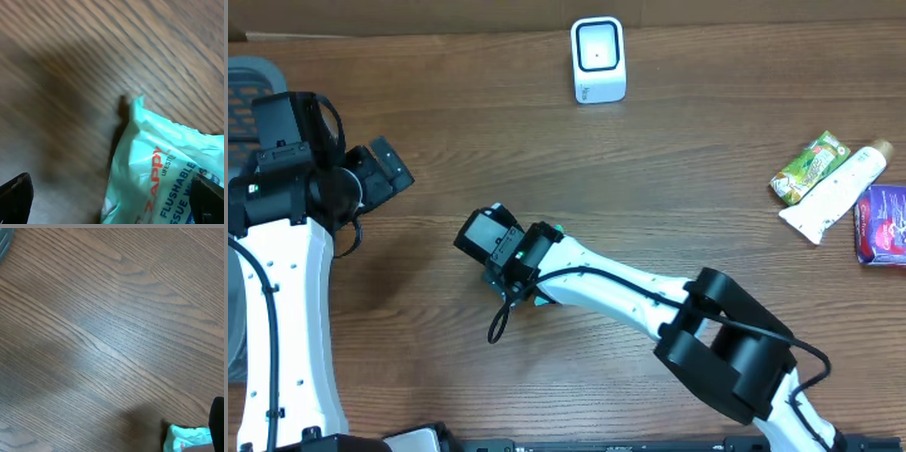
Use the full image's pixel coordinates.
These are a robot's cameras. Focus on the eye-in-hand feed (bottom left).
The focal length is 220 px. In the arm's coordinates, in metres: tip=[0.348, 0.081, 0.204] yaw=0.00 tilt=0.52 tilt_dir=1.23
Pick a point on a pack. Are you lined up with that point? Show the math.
Pack: at (187, 437)
Spot straight below the gripper: (64, 361)
Offset right in the image ≈ 0.184 m
Offset up in the image ≈ -0.116 m
Image right, in the arm's axes = (cos(yaw), sin(yaw)) = (cos(0.00), sin(0.00)) = (1.000, 0.000)
Image up, in the arm's axes = (-sin(yaw), cos(yaw)) = (0.000, 1.000)
Move = offset right × image right + offset up × image up = 0.184 × (1.000, 0.000) + (-0.116) × (0.000, 1.000) = (0.184, -0.116) m
Goal = tip + move = (0.348, 0.081) + (0.184, -0.116) = (0.532, -0.035) m
Distance to move = √(0.184² + (-0.116)²) = 0.218 m
Lined up (within 0.02 m)? 0.218 ≥ 0.02, so no
